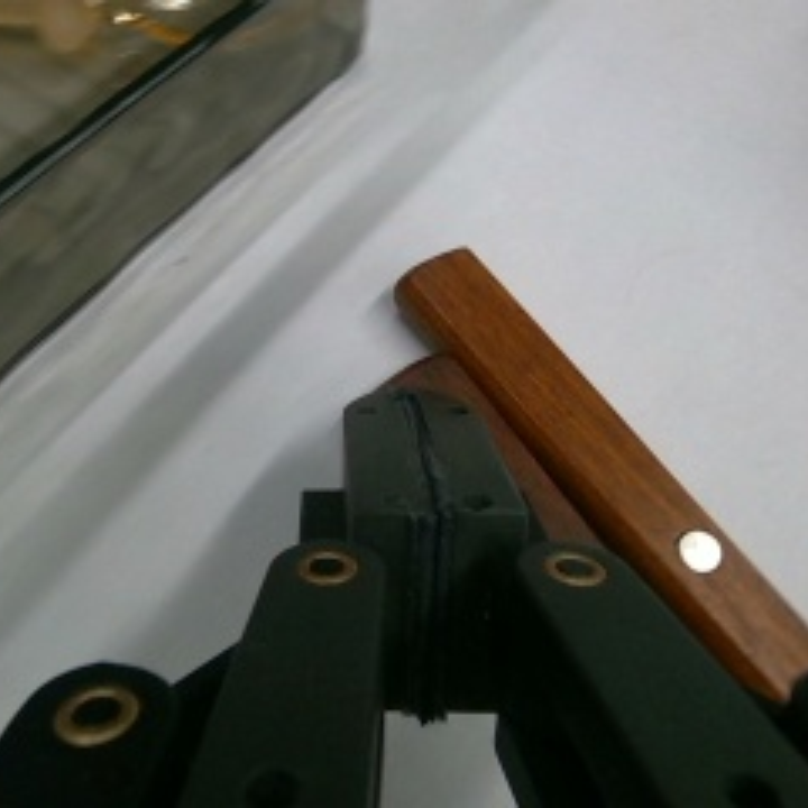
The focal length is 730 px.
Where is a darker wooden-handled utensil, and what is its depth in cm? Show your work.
Position in the image: (641, 510)
Edge pixels: (577, 506), (645, 445)
Size in the image = sqrt((645 - 577)**2 + (506 - 445)**2) = 91 px
Actual size ~ 1.2 cm
Distance = focal length * actual size / size in the image = 730 * 1.2 / 91 = 9.6 cm
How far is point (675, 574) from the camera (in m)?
0.093
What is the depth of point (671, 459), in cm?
11.8
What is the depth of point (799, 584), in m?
0.110
